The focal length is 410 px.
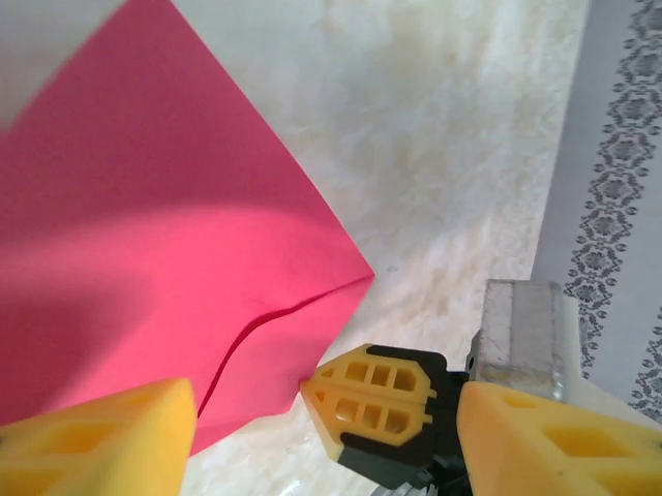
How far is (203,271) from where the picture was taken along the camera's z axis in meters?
0.163

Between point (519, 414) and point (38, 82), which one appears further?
point (38, 82)

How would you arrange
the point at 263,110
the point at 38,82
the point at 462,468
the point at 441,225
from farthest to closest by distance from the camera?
1. the point at 441,225
2. the point at 263,110
3. the point at 462,468
4. the point at 38,82

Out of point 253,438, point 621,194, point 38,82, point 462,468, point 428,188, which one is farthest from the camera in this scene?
point 621,194

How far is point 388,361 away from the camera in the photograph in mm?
181

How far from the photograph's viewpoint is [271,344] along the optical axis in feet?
0.660

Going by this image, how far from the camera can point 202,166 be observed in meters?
0.149

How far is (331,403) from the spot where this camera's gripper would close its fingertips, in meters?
0.090

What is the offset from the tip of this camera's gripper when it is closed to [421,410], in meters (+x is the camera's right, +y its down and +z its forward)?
(0.038, 0.030, 0.069)

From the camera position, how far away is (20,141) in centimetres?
11.0

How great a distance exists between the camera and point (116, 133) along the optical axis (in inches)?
5.04

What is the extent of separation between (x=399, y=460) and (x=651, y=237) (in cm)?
67.6

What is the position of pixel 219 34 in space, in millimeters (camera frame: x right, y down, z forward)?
(-38, -79, 148)

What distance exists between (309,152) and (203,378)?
11.6 cm

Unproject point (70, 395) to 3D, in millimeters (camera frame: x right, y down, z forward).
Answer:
(-86, 49, 137)

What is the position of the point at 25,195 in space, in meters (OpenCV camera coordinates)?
(-0.084, -0.016, 0.114)

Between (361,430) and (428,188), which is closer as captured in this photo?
(361,430)

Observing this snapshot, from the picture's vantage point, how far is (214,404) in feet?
0.611

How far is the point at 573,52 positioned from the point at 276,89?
1.717 ft

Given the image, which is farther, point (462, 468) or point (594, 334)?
point (594, 334)

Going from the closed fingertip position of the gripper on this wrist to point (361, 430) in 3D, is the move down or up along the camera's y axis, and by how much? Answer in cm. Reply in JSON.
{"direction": "down", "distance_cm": 3.8}

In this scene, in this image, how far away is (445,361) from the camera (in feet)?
0.580

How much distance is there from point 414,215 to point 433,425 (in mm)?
168

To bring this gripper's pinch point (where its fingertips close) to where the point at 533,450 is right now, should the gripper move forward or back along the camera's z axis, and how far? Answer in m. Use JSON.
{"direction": "back", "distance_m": 0.031}

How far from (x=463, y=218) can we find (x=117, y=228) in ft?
1.007

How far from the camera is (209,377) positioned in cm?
18.0

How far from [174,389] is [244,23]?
13.6 centimetres
